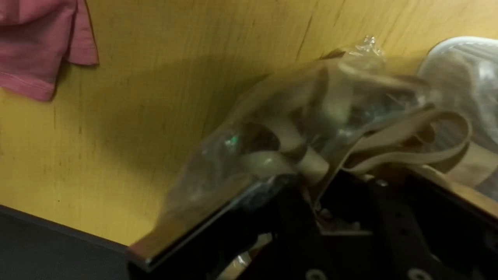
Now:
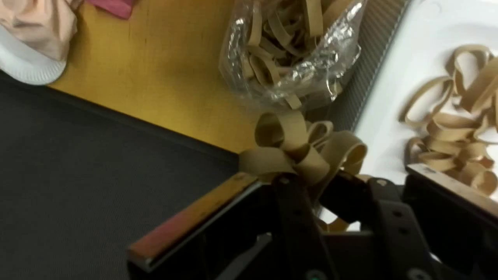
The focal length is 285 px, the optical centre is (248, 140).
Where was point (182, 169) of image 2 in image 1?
out of view
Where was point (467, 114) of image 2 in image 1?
out of view
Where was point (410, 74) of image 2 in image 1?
out of view
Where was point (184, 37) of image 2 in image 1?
[136, 126]
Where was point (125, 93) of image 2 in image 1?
[55, 196]
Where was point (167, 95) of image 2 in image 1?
[116, 200]
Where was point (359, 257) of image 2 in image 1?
on the gripper
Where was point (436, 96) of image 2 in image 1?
out of view
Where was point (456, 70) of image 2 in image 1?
out of view
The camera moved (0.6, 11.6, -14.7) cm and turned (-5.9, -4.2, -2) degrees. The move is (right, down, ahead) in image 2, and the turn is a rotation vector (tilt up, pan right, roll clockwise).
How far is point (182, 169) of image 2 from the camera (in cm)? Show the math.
Same point in image 1: out of view, so can't triangulate
Estimated depth ≈ 55.4 cm
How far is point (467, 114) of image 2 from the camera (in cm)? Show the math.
Same point in image 1: out of view, so can't triangulate
Estimated depth ≈ 27.1 cm
